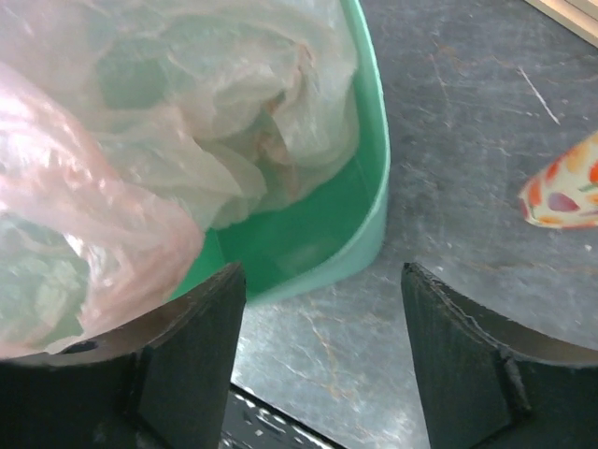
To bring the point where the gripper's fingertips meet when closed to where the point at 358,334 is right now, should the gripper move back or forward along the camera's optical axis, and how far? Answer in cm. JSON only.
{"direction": "forward", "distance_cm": 24.3}

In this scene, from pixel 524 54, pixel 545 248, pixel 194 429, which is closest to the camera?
pixel 194 429

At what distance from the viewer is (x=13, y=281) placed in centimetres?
16.2

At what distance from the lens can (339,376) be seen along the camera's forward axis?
1.281ft

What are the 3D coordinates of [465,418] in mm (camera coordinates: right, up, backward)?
(34, -39, -79)

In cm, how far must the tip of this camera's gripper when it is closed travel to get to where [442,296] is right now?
5.5

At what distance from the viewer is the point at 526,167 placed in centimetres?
37.3

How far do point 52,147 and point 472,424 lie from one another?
0.547ft

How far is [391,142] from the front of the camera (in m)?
0.410

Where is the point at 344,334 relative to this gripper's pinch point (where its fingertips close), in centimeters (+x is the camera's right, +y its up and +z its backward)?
(3.6, -9.1, -24.6)

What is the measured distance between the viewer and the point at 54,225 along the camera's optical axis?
157mm

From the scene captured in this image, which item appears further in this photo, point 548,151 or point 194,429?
point 548,151

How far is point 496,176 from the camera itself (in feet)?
1.243

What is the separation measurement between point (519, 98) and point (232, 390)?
41.0 cm

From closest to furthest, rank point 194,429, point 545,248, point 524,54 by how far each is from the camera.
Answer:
point 194,429, point 545,248, point 524,54

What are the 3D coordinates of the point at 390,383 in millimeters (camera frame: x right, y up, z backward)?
(87, -151, -378)

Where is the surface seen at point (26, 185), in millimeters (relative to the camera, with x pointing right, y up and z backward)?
(-102, 15, -158)

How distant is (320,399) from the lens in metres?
0.392

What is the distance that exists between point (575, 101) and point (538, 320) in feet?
0.699

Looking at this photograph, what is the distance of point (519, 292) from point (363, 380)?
0.553ft

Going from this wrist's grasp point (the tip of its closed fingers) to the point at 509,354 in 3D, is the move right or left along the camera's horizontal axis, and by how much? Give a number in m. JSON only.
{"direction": "right", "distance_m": 0.025}

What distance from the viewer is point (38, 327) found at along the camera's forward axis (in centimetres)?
16.3

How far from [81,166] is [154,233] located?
0.036m

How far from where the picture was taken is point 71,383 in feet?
0.165

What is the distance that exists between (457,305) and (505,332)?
17 mm

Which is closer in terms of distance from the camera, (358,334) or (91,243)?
(91,243)

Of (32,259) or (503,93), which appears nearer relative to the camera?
(32,259)
